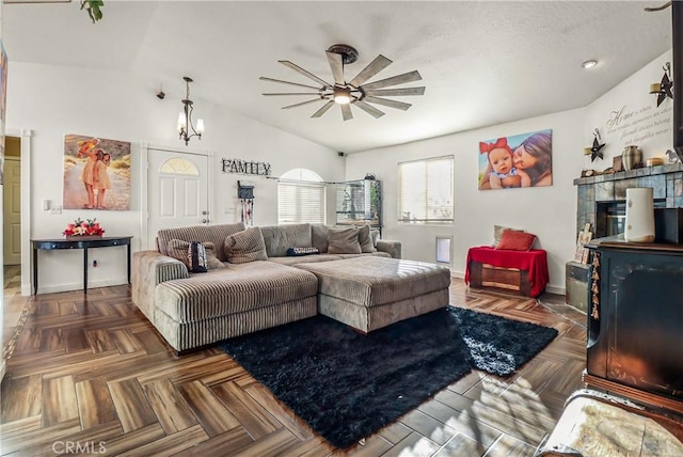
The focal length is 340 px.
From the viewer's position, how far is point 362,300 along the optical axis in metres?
2.86

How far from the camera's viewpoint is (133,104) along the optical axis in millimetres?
4984

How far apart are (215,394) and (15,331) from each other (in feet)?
7.67

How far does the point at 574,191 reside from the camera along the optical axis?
438cm

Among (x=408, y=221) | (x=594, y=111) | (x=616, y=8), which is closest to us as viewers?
(x=616, y=8)

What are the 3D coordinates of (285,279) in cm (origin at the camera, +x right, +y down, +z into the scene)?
(-51, 46, 307)

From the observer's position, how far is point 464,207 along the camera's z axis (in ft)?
18.0

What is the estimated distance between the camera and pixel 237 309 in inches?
108

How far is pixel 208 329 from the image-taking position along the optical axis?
8.62ft

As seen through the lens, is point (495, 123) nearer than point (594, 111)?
No

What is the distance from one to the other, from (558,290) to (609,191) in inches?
58.6

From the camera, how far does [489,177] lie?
5176 mm

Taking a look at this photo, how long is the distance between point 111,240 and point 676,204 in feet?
19.6

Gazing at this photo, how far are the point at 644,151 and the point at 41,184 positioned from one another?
684 centimetres

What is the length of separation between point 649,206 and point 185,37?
4.28 metres

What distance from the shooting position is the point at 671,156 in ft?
9.41

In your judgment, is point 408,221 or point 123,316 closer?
point 123,316

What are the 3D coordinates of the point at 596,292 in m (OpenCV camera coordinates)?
(1.25, 0.31, 1.67)

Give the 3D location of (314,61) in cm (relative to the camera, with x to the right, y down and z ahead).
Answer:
(-30, -183, 373)

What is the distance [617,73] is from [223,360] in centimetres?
447

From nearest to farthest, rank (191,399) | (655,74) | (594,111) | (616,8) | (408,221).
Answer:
(191,399), (616,8), (655,74), (594,111), (408,221)

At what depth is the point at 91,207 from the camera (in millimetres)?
4680

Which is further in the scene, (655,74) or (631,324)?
(655,74)
